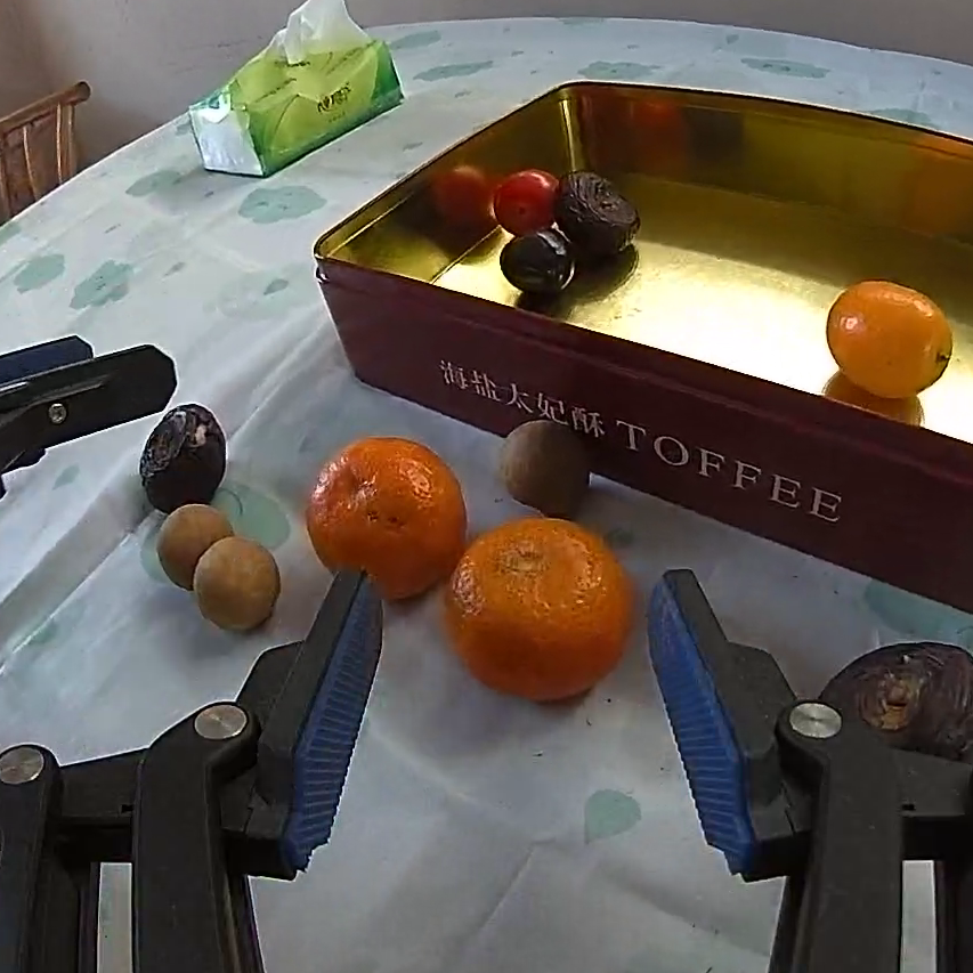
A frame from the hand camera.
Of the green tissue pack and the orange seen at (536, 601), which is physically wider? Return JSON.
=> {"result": "green tissue pack"}
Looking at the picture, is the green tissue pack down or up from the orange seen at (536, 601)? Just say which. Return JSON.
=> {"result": "up"}
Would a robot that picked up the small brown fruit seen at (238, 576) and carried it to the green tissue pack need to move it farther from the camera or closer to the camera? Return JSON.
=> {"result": "farther"}
